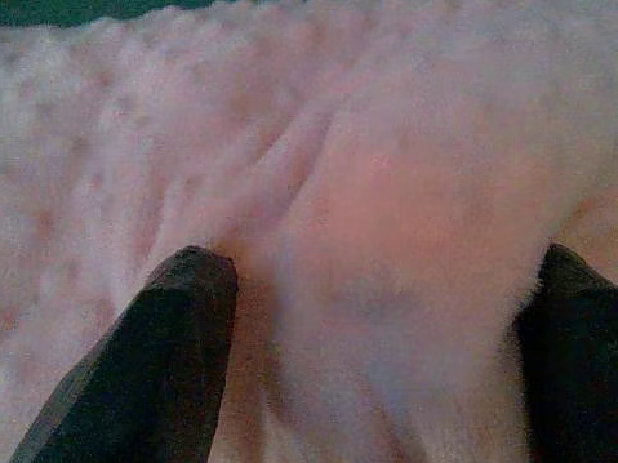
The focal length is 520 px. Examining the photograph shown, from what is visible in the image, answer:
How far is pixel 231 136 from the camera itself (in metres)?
0.123

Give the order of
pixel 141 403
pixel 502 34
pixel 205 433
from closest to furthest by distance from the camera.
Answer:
pixel 141 403, pixel 205 433, pixel 502 34

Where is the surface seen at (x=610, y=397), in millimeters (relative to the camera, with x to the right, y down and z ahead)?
(37, 20, 62)

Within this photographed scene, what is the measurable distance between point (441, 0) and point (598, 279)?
0.387ft

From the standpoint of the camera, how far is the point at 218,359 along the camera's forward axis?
0.086 m

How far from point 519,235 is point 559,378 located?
2.2 cm

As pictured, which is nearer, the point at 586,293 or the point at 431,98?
the point at 586,293

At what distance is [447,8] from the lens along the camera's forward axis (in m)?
0.154

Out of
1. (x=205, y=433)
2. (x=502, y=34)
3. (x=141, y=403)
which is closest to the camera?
(x=141, y=403)

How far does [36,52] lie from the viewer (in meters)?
0.177

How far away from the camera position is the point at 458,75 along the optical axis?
0.318ft

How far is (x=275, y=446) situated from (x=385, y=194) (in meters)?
0.046

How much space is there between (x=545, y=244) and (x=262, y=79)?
0.285ft

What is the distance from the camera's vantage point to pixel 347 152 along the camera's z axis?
3.77 inches

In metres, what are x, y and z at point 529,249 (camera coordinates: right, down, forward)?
(0.034, 0.003, 0.077)

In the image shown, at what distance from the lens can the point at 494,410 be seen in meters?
0.073

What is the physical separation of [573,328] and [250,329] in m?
0.053

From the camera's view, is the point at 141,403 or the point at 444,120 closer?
the point at 141,403

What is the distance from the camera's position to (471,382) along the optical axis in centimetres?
7.2

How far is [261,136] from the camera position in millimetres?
118

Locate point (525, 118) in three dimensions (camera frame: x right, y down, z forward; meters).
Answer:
(0.037, -0.019, 0.085)

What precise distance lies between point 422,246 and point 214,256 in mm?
39
